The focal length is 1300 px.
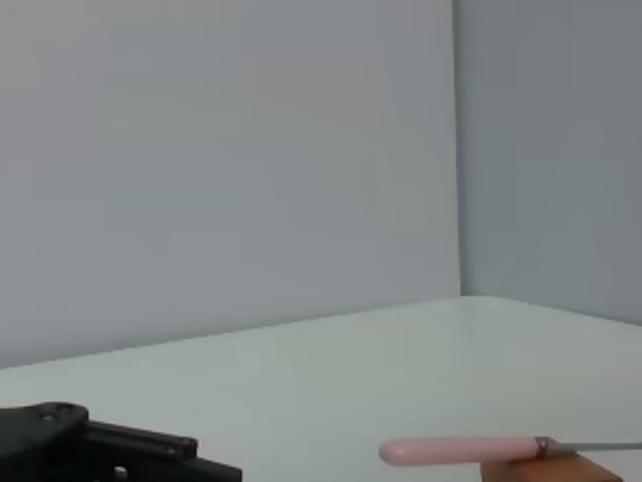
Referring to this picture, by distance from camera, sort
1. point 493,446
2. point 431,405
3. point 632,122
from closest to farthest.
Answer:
point 493,446
point 431,405
point 632,122

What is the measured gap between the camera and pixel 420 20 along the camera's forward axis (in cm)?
97.3

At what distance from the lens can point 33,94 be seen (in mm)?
853

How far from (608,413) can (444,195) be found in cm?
36.3

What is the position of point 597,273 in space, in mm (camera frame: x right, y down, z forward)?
(186, 22, 896)

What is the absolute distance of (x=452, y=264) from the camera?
39.63 inches

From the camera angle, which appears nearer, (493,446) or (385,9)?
(493,446)

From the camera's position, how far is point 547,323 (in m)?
0.898

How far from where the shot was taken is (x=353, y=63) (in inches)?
37.51

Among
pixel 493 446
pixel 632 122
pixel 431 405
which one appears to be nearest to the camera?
pixel 493 446

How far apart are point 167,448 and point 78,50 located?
532 mm

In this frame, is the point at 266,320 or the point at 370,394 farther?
the point at 266,320

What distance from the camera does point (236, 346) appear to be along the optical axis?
2.874 ft

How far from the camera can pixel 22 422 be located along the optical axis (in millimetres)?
374

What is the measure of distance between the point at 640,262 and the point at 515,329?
9.0 cm

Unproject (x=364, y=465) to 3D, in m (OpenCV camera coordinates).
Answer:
(0.020, 0.103, 0.593)

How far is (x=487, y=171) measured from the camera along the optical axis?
0.979m

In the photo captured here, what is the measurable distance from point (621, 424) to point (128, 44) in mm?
424

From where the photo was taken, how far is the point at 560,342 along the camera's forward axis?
0.834m

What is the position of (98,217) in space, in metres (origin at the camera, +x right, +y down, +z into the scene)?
(-0.150, -0.016, 0.879)

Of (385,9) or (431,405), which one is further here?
(385,9)

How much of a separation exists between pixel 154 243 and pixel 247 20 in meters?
0.166

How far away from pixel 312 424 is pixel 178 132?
0.979ft
